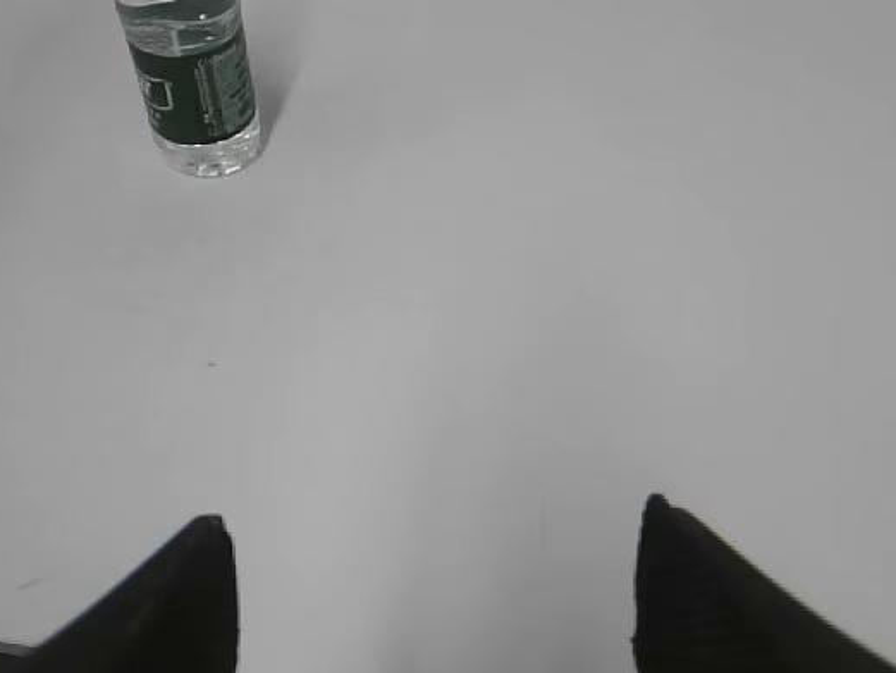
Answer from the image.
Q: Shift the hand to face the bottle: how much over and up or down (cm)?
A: left 11.0 cm; up 5.2 cm
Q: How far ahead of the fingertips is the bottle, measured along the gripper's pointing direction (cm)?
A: about 32.9 cm
